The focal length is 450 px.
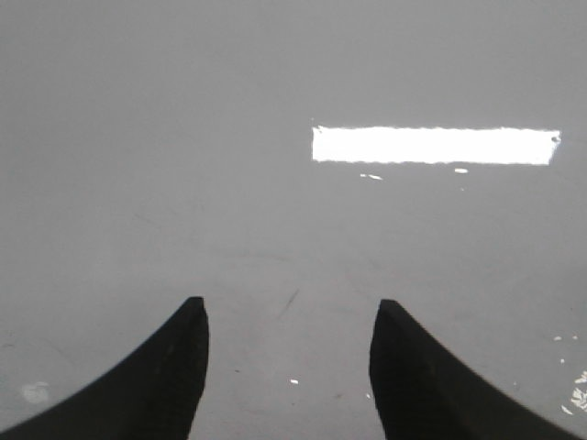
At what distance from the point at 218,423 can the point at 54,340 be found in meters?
0.086

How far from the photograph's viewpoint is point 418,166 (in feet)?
0.814

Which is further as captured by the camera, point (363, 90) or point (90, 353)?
point (363, 90)

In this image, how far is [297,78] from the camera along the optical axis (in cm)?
25.9

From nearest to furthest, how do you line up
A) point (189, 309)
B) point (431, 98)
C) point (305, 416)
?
point (189, 309) < point (305, 416) < point (431, 98)

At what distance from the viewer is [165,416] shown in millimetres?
79

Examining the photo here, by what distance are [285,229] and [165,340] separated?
0.480 ft

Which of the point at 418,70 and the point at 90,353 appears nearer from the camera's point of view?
the point at 90,353

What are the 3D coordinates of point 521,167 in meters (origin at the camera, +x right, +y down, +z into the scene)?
(0.126, -0.019, 0.252)

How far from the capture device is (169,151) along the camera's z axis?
24.1 cm

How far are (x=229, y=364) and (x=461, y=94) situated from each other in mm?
195

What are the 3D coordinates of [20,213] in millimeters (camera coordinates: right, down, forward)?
(-136, 6, 227)

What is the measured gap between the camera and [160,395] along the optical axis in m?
0.075

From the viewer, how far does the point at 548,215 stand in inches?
9.64

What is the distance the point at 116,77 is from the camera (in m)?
0.251

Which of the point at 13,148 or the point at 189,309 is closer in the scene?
the point at 189,309

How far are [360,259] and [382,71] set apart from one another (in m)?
0.112

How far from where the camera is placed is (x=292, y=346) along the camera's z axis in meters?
0.218

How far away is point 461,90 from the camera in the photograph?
0.264m

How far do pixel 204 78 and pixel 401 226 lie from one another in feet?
0.447

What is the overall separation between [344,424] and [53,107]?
0.714ft

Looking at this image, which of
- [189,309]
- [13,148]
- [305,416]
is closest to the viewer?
[189,309]

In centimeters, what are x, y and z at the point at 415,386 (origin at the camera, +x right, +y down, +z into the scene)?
(2.2, 3.4, 8.4)
